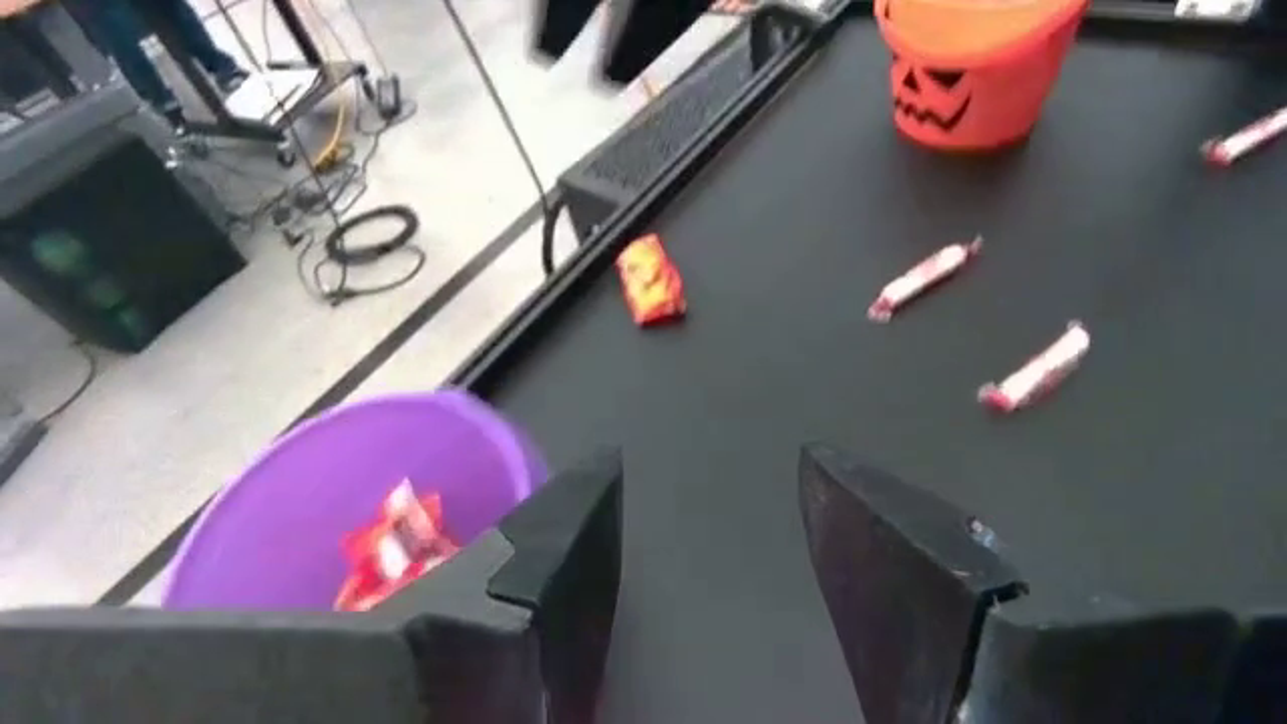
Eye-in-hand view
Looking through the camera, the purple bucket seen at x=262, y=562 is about 27.9 centimeters away.
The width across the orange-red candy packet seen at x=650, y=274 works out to 3.9 centimeters.
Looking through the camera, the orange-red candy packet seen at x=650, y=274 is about 45.4 centimeters away.
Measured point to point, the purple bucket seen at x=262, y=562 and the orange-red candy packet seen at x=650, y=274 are 28.4 centimeters apart.
